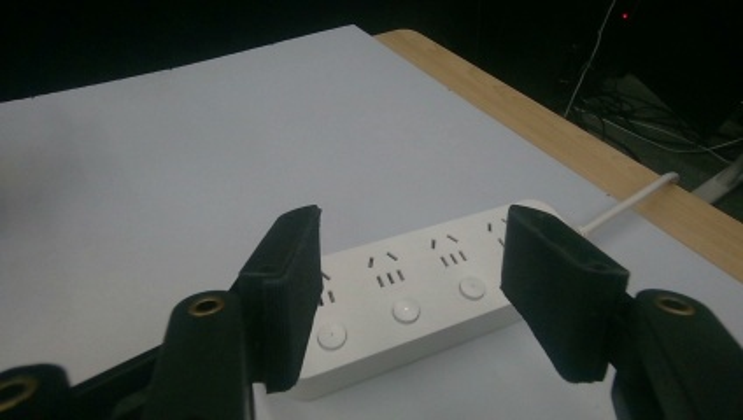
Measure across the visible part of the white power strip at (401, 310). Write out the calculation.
Physical size ~ 7.0 cm
Opposite edges: (382, 241), (415, 359)
Apparent size = sqrt((415 - 382)**2 + (359 - 241)**2) = 123 px
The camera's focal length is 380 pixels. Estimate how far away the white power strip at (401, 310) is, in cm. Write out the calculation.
Distance = focal length * physical size / apparent size = 380 * 7.0 / 123 = 21.6 cm
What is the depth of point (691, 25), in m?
1.416
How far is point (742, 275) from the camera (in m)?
0.291
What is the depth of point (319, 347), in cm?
19.1
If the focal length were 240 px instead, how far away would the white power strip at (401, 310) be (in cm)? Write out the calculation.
Distance = focal length * physical size / apparent size = 240 * 7.0 / 123 = 13.7 cm
